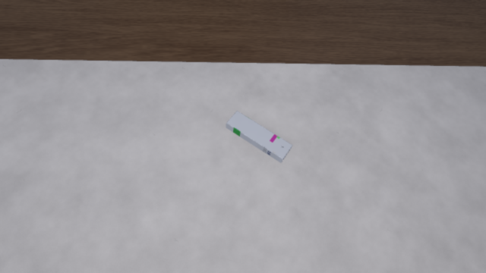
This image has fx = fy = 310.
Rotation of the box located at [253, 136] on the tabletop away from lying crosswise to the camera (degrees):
34
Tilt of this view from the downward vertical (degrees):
30
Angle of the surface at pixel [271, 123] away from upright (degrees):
90
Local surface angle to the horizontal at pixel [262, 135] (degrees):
0
